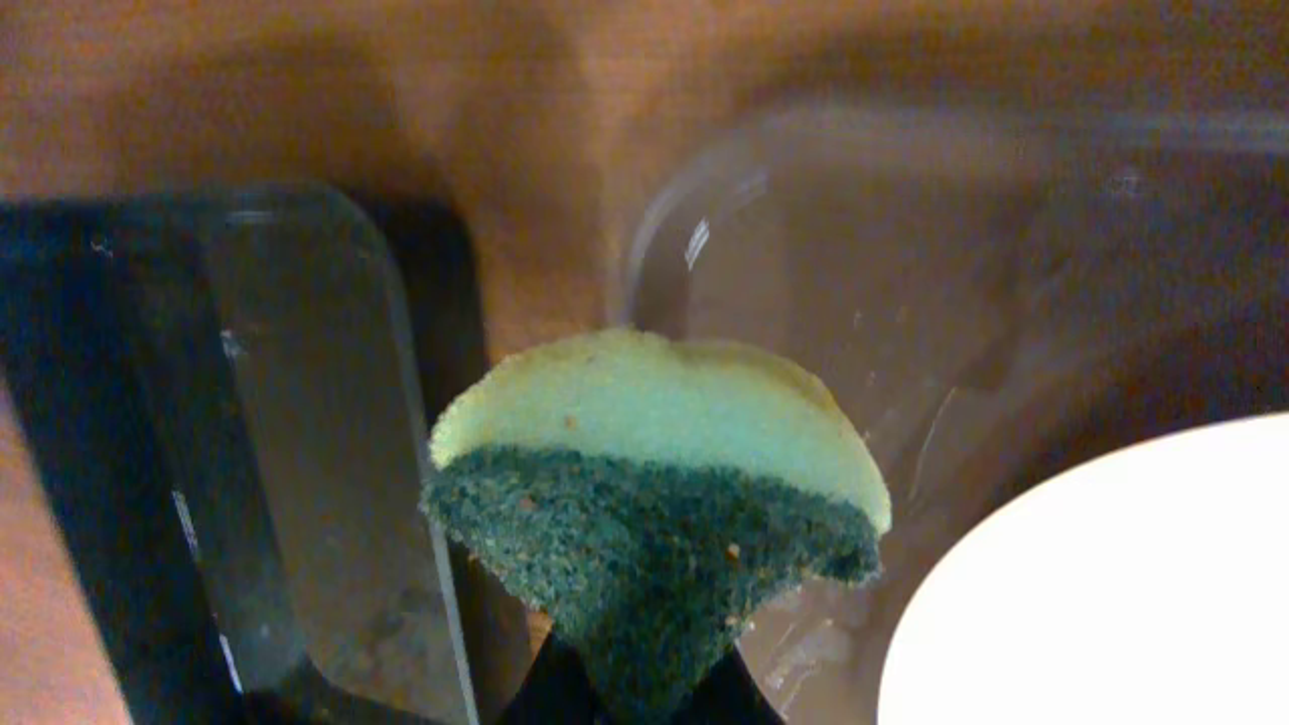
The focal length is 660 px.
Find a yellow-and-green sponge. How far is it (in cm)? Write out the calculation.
Pixel: (655, 484)
Opposite edges: (550, 342), (746, 620)
Size in the image = √((746 − 550)² + (620 − 342)²) = 340 px
True size ≈ 4.1 cm
Depth = focal length × true size ÷ size in the image = 660 × 4.1 ÷ 340 = 8.0 cm
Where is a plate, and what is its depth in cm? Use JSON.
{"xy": [1108, 593], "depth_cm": 15.3}
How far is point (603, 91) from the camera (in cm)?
16.5
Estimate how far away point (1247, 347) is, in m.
0.132
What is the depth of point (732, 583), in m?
0.072
